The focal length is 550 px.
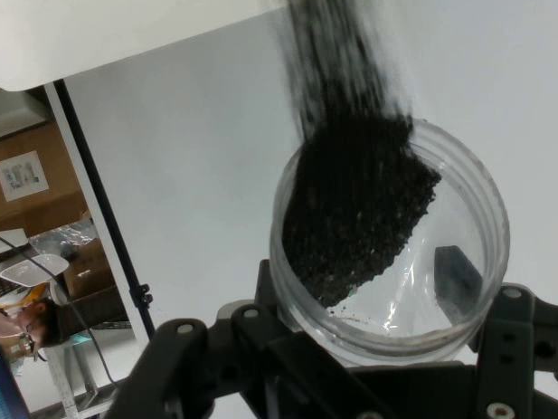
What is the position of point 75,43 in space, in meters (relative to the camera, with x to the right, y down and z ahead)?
(-0.262, -0.214, 0.711)

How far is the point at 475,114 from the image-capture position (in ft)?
3.493

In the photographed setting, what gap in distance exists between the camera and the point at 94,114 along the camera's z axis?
1.096m

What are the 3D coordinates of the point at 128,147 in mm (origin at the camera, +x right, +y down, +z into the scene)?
(-302, -124, 1102)

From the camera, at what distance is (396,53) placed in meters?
1.066

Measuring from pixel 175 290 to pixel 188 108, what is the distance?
375 mm

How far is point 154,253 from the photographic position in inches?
44.35

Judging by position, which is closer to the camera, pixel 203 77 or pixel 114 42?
pixel 114 42

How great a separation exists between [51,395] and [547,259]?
3.848 metres

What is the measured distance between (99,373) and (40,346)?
153.6 centimetres

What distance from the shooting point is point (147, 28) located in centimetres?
74.1

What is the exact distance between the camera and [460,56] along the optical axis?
1.047m

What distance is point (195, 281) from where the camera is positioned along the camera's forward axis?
1.130 m

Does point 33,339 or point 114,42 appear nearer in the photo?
point 114,42

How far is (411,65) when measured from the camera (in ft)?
3.516

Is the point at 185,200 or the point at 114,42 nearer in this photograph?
the point at 114,42

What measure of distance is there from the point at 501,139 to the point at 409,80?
8.28 inches

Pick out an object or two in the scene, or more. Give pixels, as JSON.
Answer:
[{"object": "jar", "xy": [476, 217]}]
